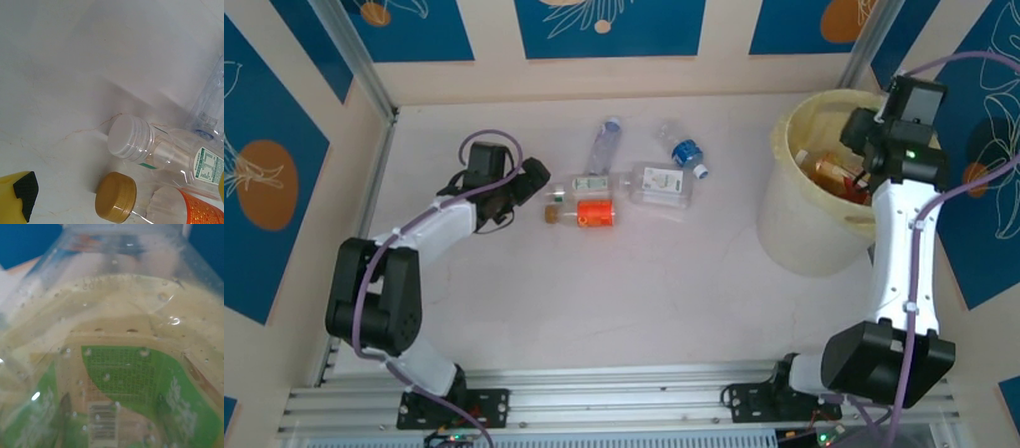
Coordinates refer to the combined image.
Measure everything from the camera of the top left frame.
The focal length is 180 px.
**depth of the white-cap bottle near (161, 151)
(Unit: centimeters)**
Somewhere near 16.5 cm.

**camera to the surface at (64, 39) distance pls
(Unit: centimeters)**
It's 17.0 cm away.

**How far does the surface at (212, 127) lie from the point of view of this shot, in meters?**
I'd estimate 0.211 m.

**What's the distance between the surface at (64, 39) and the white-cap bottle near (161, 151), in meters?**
Close to 0.136 m.

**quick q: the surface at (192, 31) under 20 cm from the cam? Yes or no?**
No

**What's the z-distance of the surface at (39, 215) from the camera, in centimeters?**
About 15.5 cm from the camera.

